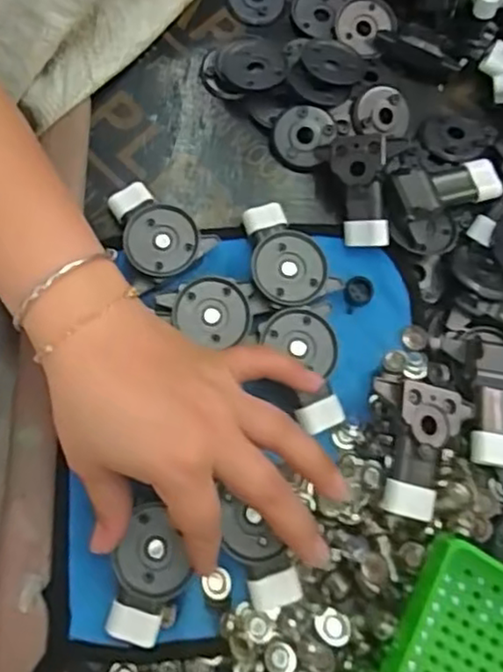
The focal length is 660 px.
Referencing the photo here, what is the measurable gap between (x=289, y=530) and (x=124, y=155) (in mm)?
236

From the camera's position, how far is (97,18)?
0.40m

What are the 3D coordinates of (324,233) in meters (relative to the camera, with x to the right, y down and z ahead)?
(0.045, -0.066, 0.409)

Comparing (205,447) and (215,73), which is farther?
(215,73)

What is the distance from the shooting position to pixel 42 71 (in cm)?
40.5

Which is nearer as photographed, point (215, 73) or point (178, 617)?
point (178, 617)

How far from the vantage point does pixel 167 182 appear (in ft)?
1.34

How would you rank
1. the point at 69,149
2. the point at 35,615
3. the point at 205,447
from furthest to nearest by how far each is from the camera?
the point at 69,149, the point at 35,615, the point at 205,447

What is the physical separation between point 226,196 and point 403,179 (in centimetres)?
10.9

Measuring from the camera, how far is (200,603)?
1.197 ft

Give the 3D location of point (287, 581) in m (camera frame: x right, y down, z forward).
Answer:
(0.016, 0.118, 0.367)

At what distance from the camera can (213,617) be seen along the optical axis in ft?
1.20

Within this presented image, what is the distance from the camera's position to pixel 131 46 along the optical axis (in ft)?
1.33

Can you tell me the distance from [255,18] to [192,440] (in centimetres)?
29.9

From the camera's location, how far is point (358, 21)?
0.43 metres

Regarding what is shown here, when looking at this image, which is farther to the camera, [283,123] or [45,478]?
[283,123]

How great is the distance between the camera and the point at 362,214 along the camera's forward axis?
396mm

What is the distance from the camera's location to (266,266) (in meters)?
0.38

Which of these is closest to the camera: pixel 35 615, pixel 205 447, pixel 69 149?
pixel 205 447

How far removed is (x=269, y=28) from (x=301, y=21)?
0.076ft

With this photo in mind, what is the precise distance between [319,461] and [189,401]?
0.07 metres

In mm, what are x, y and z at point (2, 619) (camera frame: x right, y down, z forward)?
(-127, 138, 360)

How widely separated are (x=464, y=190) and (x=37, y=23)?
0.28 metres
